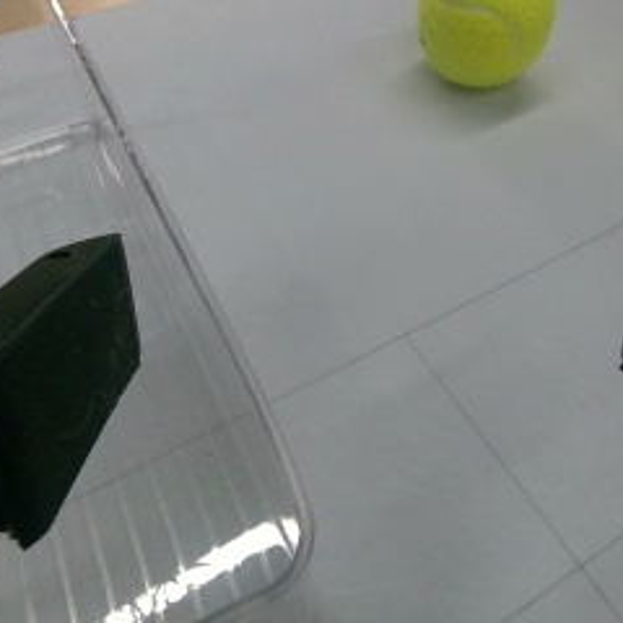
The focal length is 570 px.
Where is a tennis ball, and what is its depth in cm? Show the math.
Position in the image: (484, 35)
Opposite edges: (424, 44), (543, 44)
Size in pixels = 543 - 424 = 119 px
Real size ≈ 5.6 cm
Distance = focal length × real size / size in pixels = 570 × 5.6 / 119 = 26.8 cm
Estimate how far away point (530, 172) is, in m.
0.259
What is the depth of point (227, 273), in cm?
22.5
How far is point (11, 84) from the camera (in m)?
0.305
